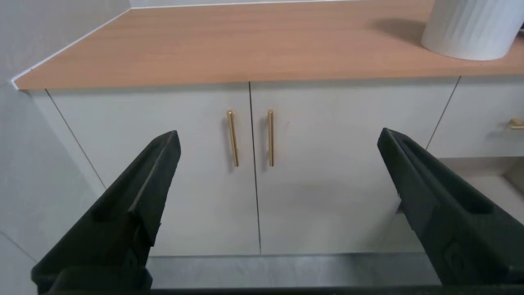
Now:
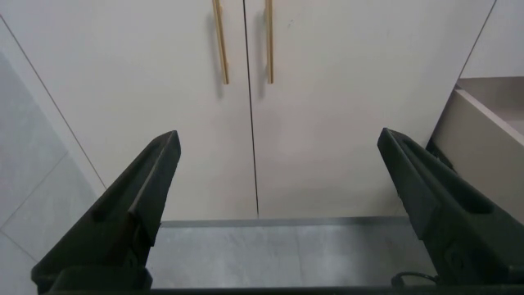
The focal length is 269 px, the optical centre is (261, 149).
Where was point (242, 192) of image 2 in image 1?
[247, 235]
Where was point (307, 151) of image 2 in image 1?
[302, 206]
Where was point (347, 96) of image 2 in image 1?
[334, 170]
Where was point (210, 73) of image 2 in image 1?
[223, 156]
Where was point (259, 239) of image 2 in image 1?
[262, 269]
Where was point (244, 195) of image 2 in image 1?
[249, 236]
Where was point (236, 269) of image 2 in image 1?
out of view
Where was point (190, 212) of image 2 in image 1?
[202, 249]
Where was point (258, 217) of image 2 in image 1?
[260, 252]
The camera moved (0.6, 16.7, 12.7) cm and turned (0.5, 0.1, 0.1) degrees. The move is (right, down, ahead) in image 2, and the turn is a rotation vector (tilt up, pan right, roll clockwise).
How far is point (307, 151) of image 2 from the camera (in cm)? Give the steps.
In image 1: (302, 206)
Lens distortion: small
Corrected for the turn = (302, 206) rotated by (-0.5, -0.1, -0.1) degrees = (302, 208)
Disparity in y = 208 - 151 = 57 px
Pixels from centre = 208 - 149 = 59 px
Depth = (focal length × move down - pixels from centre × move ahead) / disparity = (269 × 16.7 - 59 × 12.7) / 57 = (4492.3 - 749.3) / 57 = 3743 / 57 = 65.7 cm
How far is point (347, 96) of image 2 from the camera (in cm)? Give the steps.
In image 1: (334, 170)
Lens distortion: small
Corrected for the turn = (334, 170) rotated by (-0.5, -0.1, -0.1) degrees = (334, 172)
Disparity in y = 172 - 96 = 76 px
Pixels from centre = 172 - 149 = 23 px
Depth = (focal length × move down - pixels from centre × move ahead) / disparity = (269 × 16.7 - 23 × 12.7) / 76 = (4492.3 - 292.1) / 76 = 4200.2 / 76 = 55.3 cm
